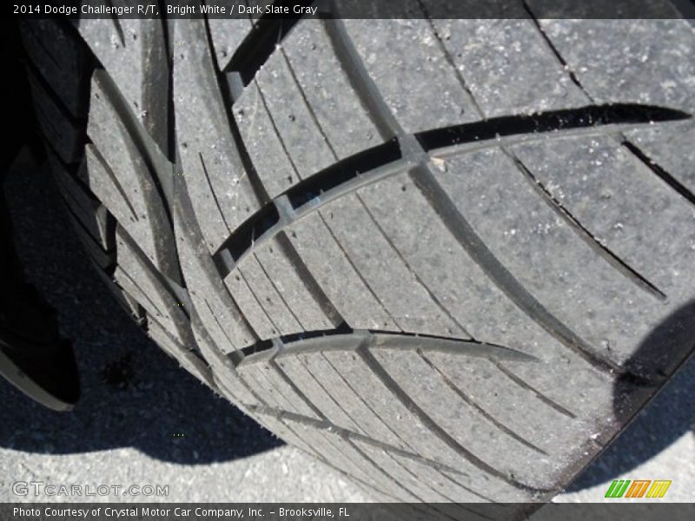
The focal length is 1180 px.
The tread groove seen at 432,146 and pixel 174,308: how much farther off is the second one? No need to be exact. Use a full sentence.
The extra depth of pixel 174,308 over the tread groove seen at 432,146 is 11 cm.
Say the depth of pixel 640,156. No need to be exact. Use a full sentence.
In this image, the depth of pixel 640,156 is roughly 27 cm.
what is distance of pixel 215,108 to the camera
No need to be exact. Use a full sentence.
The estimated depth of pixel 215,108 from the camera is 31 cm.
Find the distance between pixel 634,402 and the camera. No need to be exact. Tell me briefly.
The distance between the lens and pixel 634,402 is 31 cm.
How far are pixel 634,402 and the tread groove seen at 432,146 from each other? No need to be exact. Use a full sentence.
The segment joining pixel 634,402 and the tread groove seen at 432,146 has a length of 9 cm.
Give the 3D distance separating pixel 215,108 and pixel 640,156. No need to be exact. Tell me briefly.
Straight-line distance, pixel 215,108 to pixel 640,156: 11 cm.
